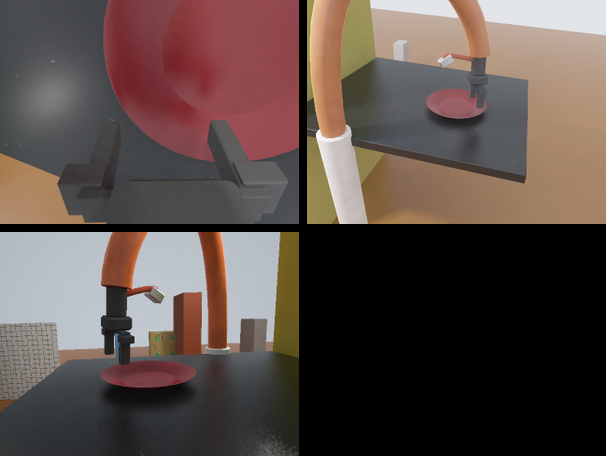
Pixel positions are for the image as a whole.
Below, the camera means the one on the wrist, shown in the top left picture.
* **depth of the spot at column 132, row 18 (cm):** 16
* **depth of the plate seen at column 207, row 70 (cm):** 18
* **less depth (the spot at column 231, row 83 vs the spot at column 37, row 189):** spot at column 231, row 83
